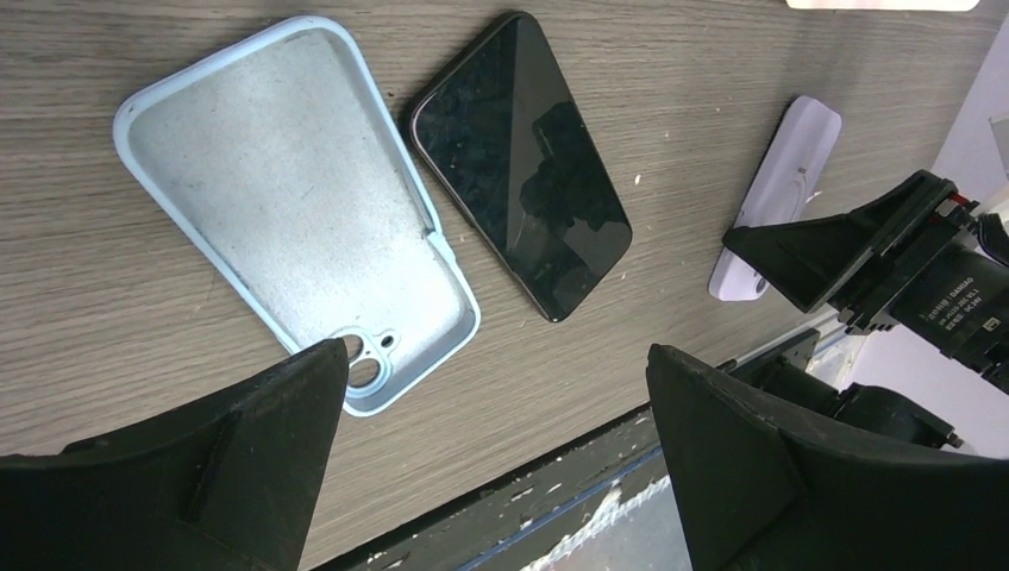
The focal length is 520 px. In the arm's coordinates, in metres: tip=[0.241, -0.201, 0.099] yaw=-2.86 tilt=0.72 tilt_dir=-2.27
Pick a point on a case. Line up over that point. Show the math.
Case: at (261, 149)
Going straight down, the gripper lands at: (377, 255)
Error right in the picture ≈ -0.035 m
Error up in the picture ≈ 0.048 m
Picture right, in the arm's axes = (cos(yaw), sin(yaw)) = (cos(-2.86), sin(-2.86)) = (-0.961, -0.278)
Picture up, in the arm's axes = (-sin(yaw), cos(yaw)) = (0.278, -0.961)
Move = error right × picture right + error up × picture up = -0.035 × (-0.961, -0.278) + 0.048 × (0.278, -0.961) = (0.047, -0.036) m
Goal = tip + move = (0.241, -0.201) + (0.047, -0.036) = (0.288, -0.237) m
Length of the move = √(0.047² + (-0.036)²) = 0.059 m
Lined up before the move (within 0.02 m)? 0.059 ≥ 0.02, so no
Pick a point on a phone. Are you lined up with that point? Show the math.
Phone: at (499, 137)
Going straight down, the gripper lands at: (377, 255)
Error right in the picture ≈ 0.057 m
Error up in the picture ≈ 0.041 m
Picture right, in the arm's axes = (cos(yaw), sin(yaw)) = (cos(-2.86), sin(-2.86)) = (-0.961, -0.278)
Picture up, in the arm's axes = (-sin(yaw), cos(yaw)) = (0.278, -0.961)
Move = error right × picture right + error up × picture up = 0.057 × (-0.961, -0.278) + 0.041 × (0.278, -0.961) = (-0.043, -0.055) m
Goal = tip + move = (0.241, -0.201) + (-0.043, -0.055) = (0.198, -0.256) m
Length of the move = √((-0.043)² + (-0.055)²) = 0.070 m
Lined up (within 0.02 m)? 0.070 ≥ 0.02, so no
